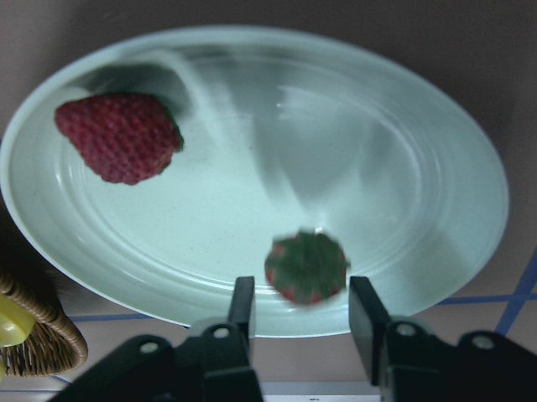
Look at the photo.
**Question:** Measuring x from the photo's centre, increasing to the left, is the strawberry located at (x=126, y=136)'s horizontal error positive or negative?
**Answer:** positive

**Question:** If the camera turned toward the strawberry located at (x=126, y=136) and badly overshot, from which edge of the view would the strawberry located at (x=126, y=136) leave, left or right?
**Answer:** right

